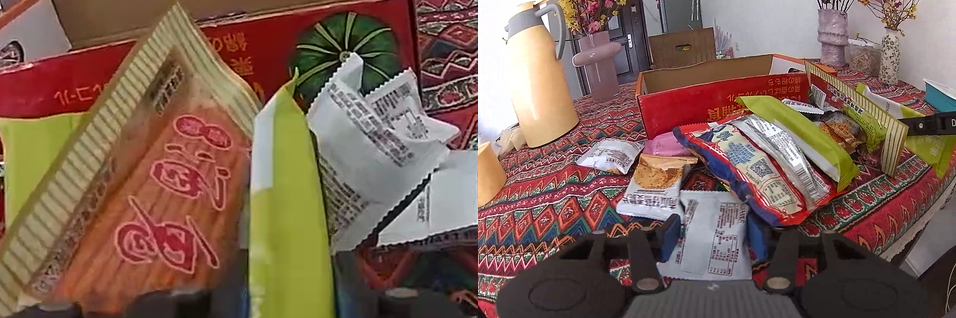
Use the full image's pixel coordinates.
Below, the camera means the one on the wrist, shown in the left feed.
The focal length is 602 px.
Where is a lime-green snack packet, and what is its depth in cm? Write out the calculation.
Location: (288, 252)
Edge pixels: (248, 257), (329, 250)
Apparent size = sqrt((329 - 248)**2 + (257 - 250)**2) = 81 px
Real size ~ 1.6 cm
Distance = focal length * real size / apparent size = 602 * 1.6 / 81 = 11.9 cm
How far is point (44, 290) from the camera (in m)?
0.151
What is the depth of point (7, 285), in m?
0.142
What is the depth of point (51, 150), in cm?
25.9
